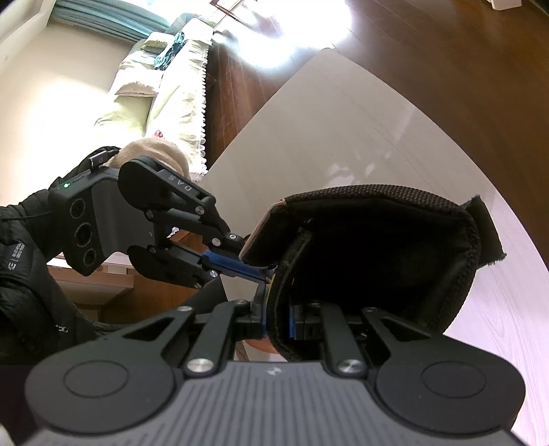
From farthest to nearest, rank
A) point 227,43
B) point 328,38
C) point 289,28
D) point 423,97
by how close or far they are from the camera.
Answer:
1. point 227,43
2. point 289,28
3. point 328,38
4. point 423,97

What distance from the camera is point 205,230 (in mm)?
229

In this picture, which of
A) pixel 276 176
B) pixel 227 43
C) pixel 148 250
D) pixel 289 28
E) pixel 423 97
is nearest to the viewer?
pixel 148 250

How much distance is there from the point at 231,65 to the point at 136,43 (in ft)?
5.732

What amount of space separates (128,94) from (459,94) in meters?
2.452

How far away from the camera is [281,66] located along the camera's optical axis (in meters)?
1.489

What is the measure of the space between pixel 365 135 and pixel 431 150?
93 mm

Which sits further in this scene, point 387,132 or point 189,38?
point 189,38

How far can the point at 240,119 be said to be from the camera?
5.502 feet

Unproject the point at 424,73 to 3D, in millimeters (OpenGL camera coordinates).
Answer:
(676, 694, -831)

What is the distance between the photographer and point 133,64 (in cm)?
191.0

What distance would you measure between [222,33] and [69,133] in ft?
6.745

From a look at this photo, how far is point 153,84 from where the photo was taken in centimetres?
190.7

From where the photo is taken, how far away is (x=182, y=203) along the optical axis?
22.2cm

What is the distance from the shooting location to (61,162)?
1538 mm

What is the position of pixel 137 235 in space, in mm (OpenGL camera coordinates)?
(-143, -7, -243)

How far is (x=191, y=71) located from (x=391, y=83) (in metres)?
1.638

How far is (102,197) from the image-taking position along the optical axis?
0.210m

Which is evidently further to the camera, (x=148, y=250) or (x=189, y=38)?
(x=189, y=38)

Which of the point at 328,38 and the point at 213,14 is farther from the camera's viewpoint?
the point at 213,14

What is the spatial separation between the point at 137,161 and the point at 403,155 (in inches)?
11.60

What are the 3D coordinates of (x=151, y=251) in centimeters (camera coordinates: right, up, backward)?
(-13.2, -2.5, -25.4)

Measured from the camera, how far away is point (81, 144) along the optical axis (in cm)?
169.8
